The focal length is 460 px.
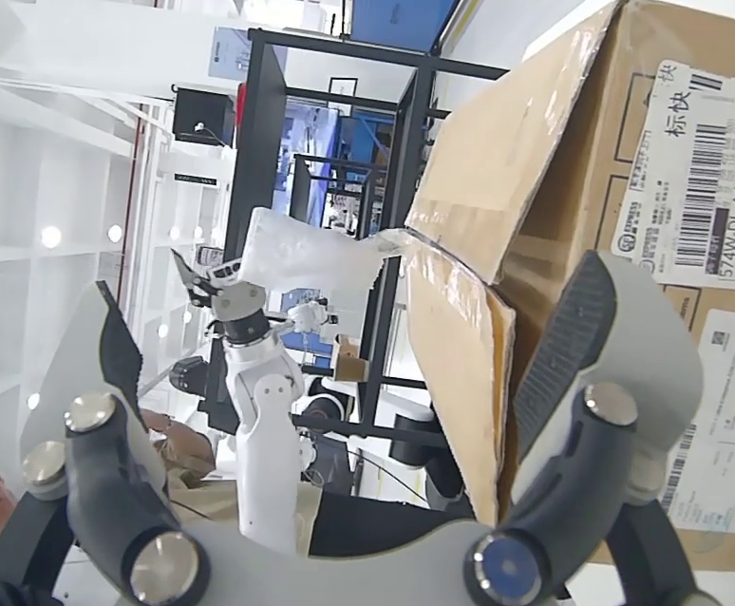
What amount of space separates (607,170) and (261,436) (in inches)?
21.95

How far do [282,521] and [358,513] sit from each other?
0.341 meters

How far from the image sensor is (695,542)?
22.1 centimetres

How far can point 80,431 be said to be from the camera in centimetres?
7.4

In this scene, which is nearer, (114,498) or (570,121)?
(114,498)

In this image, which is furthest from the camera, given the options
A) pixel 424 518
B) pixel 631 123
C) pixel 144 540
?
pixel 424 518

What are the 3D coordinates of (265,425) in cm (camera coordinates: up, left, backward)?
(-15.9, 13.5, -63.1)

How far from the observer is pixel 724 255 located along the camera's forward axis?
18.5 cm

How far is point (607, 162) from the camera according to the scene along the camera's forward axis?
0.173 m

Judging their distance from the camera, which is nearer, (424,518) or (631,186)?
(631,186)

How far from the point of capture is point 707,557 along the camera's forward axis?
8.78 inches

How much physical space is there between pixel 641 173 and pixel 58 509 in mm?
202

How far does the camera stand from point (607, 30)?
0.535 ft

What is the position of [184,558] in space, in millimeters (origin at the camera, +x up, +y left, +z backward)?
(-35, 25, -67)

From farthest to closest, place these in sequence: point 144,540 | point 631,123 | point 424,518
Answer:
point 424,518
point 631,123
point 144,540

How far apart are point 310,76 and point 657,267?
326.9cm

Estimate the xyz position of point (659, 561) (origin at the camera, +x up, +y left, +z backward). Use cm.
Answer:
(-4.0, -4.5, -7.5)

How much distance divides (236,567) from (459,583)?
31 mm

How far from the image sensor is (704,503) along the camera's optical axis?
0.708 feet

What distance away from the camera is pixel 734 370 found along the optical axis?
0.199 metres

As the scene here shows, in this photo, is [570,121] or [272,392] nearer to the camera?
[570,121]

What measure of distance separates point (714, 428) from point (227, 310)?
1.659ft

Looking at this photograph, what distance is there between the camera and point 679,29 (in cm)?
15.9
